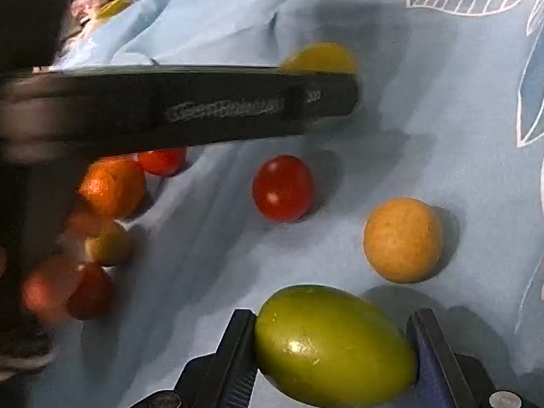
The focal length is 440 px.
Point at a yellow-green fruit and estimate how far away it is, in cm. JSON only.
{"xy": [327, 346], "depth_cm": 9.7}
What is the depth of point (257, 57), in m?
0.256
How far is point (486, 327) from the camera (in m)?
0.123
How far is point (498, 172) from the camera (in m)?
0.155
